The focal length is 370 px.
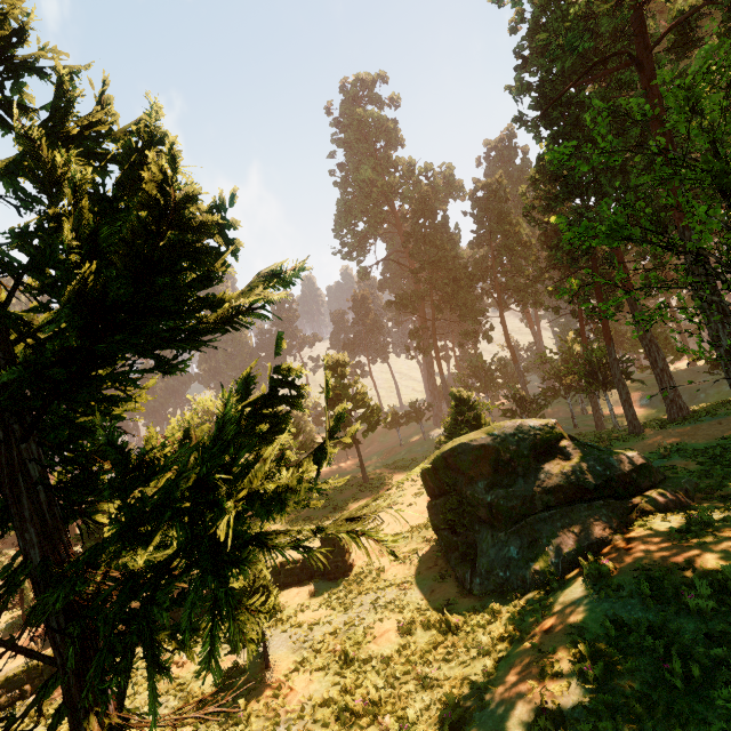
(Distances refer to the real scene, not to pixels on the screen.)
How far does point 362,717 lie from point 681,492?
11430 millimetres

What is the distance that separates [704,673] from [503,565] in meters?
5.56

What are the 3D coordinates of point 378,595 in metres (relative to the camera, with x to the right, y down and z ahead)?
(0.50, 8.72, 13.84)

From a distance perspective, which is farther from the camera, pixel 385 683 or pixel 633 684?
pixel 385 683

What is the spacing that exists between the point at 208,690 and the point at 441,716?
24.2 ft

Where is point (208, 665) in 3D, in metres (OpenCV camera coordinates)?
(-0.93, 1.78, 2.17)

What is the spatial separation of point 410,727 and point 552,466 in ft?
25.9

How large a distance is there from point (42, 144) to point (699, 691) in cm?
1145

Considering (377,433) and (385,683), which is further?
(377,433)

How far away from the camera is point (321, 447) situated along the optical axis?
3.08 metres

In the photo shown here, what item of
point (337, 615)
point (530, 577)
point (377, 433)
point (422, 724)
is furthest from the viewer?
point (377, 433)

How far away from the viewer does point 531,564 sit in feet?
35.6

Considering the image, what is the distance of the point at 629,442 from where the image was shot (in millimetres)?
22891

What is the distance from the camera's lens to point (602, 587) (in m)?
8.66

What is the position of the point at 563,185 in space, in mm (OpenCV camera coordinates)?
(13165, -11951, 24281)

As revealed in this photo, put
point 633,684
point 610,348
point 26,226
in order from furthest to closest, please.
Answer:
point 610,348
point 633,684
point 26,226

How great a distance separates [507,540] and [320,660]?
6763 millimetres

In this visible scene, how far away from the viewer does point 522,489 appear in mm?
11734

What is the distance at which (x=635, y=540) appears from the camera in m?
9.82

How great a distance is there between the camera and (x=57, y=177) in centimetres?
359

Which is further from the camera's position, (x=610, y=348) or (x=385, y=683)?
(x=610, y=348)

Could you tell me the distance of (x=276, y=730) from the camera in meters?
9.01

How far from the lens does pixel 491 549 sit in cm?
1181
